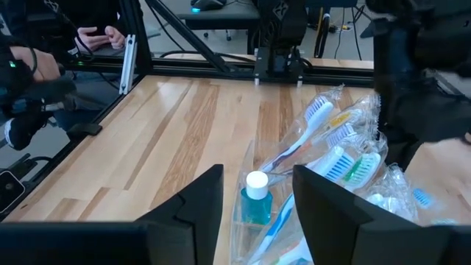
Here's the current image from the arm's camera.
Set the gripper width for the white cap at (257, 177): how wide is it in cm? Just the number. 2.1
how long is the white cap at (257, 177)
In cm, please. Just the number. 2.9
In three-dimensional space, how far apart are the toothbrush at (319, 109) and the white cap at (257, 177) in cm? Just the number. 9.1
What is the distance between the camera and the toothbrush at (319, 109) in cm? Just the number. 20.8
